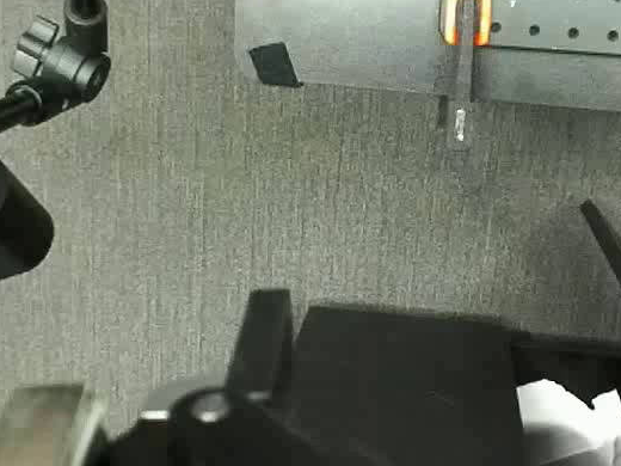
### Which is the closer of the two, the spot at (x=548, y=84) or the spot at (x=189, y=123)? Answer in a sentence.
It looks like the spot at (x=548, y=84) is nearer.

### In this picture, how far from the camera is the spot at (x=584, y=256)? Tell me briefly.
Roughly 139 cm from the viewpoint.

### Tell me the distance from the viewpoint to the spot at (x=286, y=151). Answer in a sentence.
Its depth is about 140 cm.

